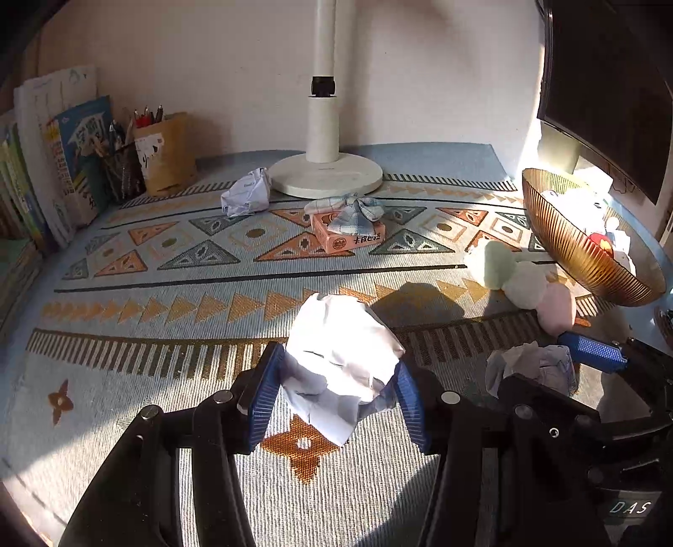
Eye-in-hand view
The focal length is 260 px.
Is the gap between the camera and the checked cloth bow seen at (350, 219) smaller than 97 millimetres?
No
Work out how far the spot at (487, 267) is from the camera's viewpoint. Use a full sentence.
The camera sees the spot at (487, 267) at a depth of 183 millimetres.
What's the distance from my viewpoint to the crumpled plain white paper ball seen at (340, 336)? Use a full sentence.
From the lens, the crumpled plain white paper ball seen at (340, 336) is about 108 millimetres away.
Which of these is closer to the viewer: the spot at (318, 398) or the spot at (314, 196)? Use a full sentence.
Of the spot at (318, 398) and the spot at (314, 196), the camera is closer to the spot at (318, 398).
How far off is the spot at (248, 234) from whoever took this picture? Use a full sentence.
Seen from the camera, the spot at (248, 234) lies at a depth of 243 millimetres.
